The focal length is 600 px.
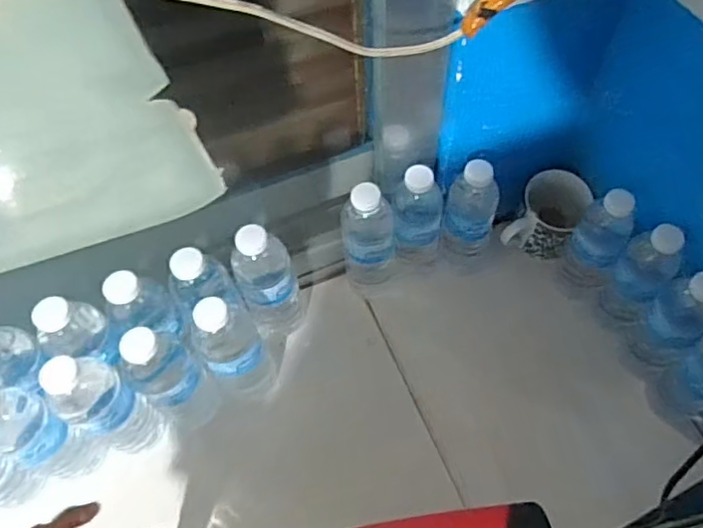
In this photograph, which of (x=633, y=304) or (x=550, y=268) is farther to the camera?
(x=550, y=268)

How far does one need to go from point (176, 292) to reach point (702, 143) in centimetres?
56.0

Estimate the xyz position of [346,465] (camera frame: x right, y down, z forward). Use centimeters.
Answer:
(-0.2, 22.7, 70.9)

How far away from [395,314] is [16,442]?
40.8 centimetres

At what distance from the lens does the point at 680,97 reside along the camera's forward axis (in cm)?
54.4

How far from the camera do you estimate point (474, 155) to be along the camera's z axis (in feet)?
2.203

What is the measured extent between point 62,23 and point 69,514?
1.135 feet

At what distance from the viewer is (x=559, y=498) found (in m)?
0.673

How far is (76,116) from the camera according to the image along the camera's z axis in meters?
0.474

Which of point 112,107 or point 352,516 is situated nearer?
point 112,107

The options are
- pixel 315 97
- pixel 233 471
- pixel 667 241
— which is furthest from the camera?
pixel 315 97

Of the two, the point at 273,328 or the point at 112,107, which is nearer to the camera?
the point at 112,107

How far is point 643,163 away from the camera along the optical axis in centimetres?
64.1

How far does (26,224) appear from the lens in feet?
1.786

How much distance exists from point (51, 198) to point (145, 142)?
0.093m

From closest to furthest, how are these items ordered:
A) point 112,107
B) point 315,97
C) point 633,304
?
point 112,107, point 633,304, point 315,97

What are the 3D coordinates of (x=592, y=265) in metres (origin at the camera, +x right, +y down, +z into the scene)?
(0.284, 0.001, 0.676)

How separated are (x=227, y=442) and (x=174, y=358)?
15.2 centimetres

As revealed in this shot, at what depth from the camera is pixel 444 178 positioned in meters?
0.681

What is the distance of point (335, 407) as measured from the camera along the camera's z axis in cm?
73.5

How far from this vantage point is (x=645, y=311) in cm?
63.2

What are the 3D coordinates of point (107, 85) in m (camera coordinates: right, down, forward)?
(-0.178, -0.133, 0.456)

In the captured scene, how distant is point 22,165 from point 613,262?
22.97 inches
